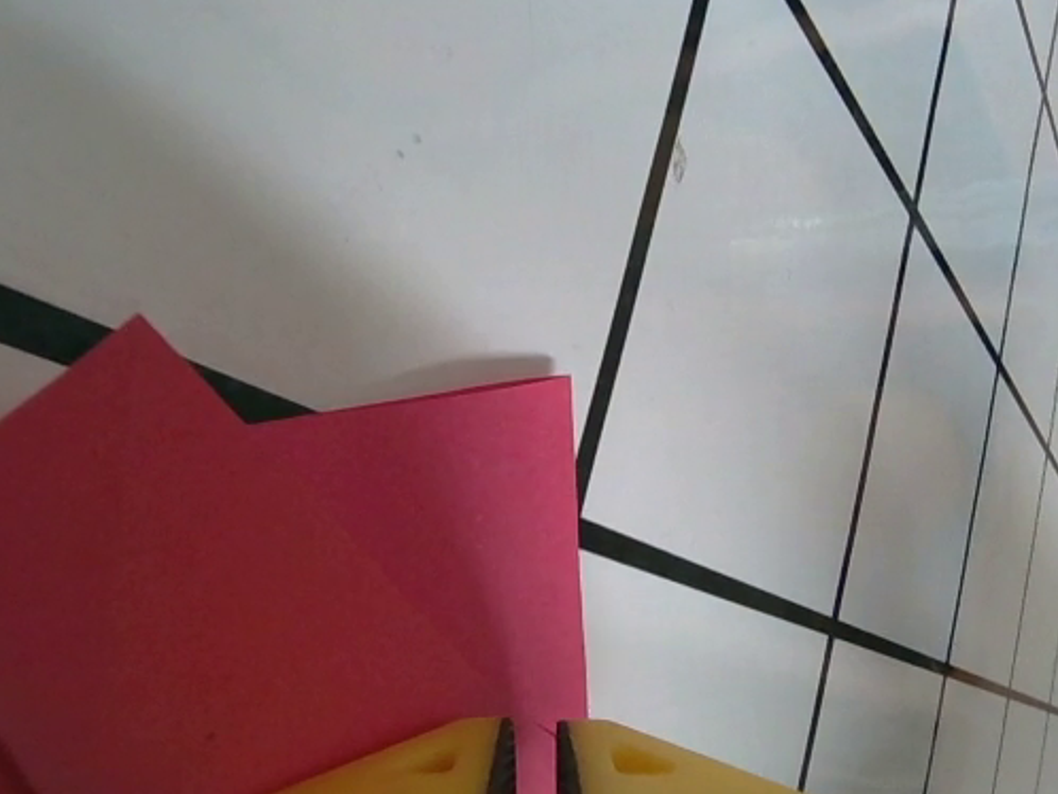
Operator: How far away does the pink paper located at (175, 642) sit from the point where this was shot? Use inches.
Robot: 2.7 inches
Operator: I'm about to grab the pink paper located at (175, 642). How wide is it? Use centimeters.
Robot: 3.0 centimeters
